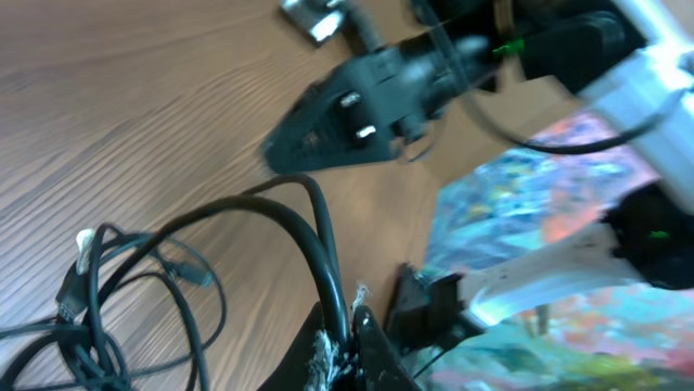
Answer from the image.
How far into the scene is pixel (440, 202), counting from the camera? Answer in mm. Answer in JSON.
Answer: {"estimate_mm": 1101}
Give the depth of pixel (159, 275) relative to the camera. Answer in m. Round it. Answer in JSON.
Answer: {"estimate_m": 0.39}
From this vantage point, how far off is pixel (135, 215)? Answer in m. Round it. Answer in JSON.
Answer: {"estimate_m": 0.41}
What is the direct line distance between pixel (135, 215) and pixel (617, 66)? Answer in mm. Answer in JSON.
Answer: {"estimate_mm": 479}
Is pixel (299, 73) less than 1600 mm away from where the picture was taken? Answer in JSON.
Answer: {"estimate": true}
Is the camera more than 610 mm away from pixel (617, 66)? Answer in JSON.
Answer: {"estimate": false}
